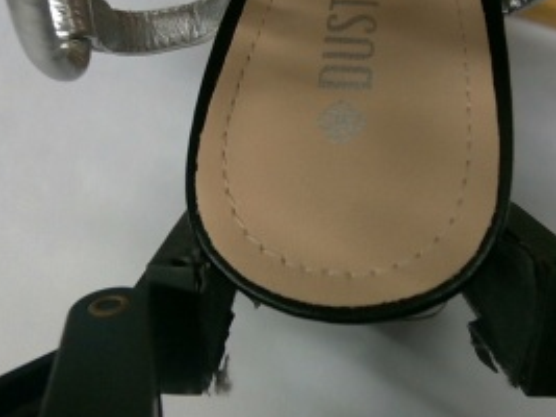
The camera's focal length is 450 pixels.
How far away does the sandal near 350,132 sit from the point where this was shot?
0.073 meters
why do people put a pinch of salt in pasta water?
it seasons the pasta as it cooks, so it tastes less bland.
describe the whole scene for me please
a shoe with a tan insole and black edging is seen close up from above, with stitching running around the insole and some grey lettering on it. black gripper fingers with ragged edges reach in from the lower corners, and a shiny silver strap shows at the top left. the background is plain and pale.
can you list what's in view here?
a shoe, silvery straps, black gripper fingers
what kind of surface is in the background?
a plain, pale grey-white surface
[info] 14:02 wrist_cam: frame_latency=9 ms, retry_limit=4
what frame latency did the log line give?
the log gives a frame latency of 9 ms.
